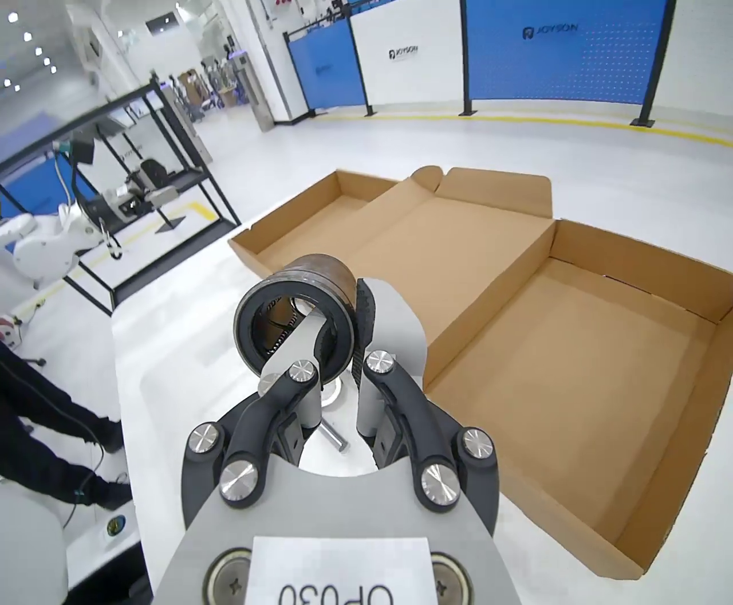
How far apart, point to point, are the spot at pixel (592, 290) and the bolt seen at (332, 436)? About 0.39 meters, straight-line.
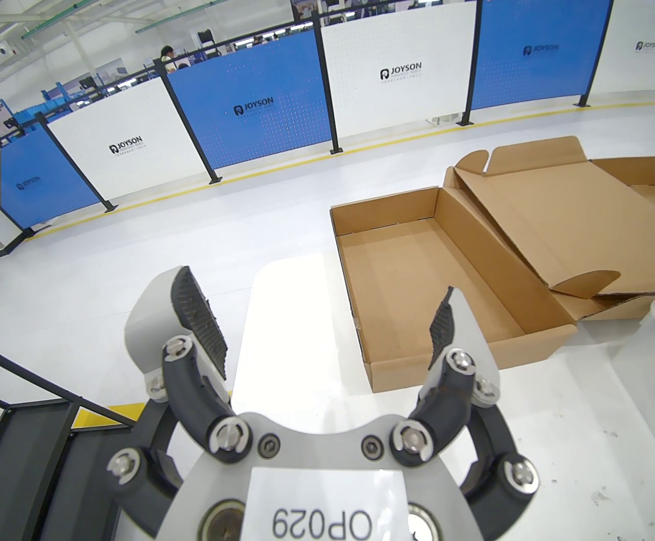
How far apart, point to point, are the table seen at (286, 327) and the spot at pixel (198, 169)? About 2.99 meters, straight-line.
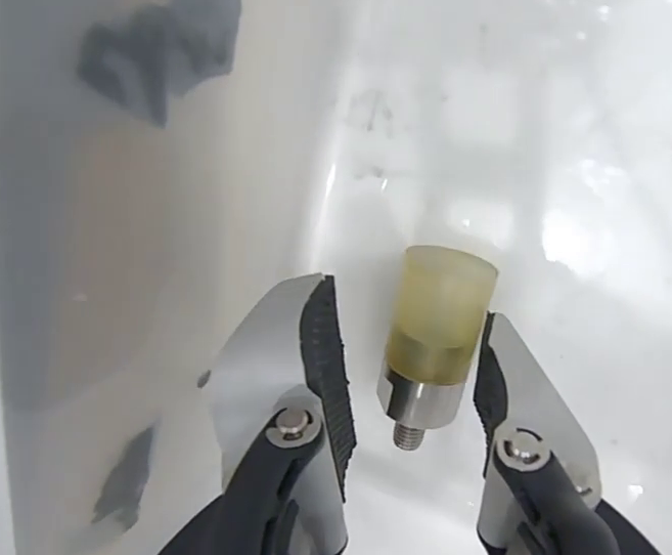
How far apart, point to point, are the spot at pixel (440, 475) and the spot at pixel (353, 41)? About 0.13 meters, straight-line.
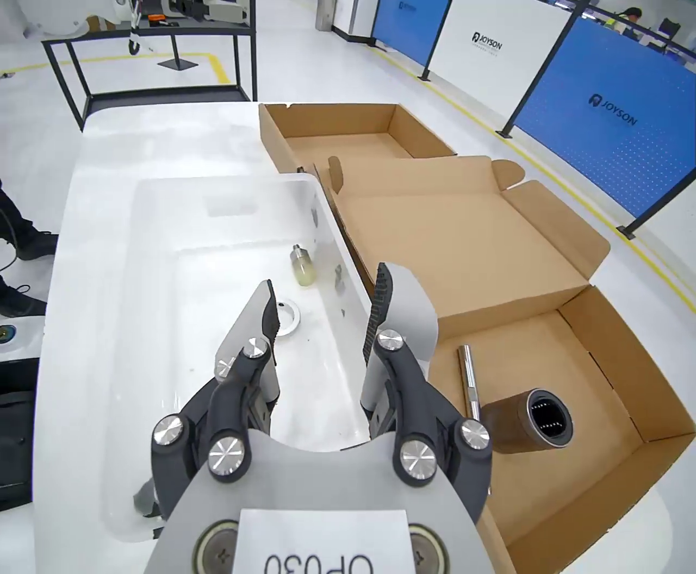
How far apart, point to point, are the spot at pixel (110, 220) and the white tray seen at (163, 188)? About 0.16 meters, straight-line.
